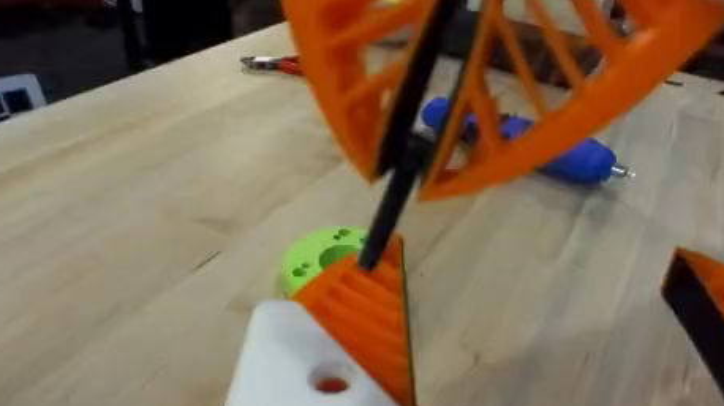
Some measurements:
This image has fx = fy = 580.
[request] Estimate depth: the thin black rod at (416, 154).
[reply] 130 millimetres.
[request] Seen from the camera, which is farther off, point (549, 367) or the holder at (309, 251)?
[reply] The holder at (309, 251).
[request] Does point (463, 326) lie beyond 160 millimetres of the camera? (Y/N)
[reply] Y.
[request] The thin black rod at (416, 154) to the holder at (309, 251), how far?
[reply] 299 millimetres.
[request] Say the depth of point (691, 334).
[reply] 173 millimetres.
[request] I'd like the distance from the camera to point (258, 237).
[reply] 468 millimetres.
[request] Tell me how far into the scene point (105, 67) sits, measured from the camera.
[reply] 3161 millimetres.
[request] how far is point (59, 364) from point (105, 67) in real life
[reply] 3140 millimetres.
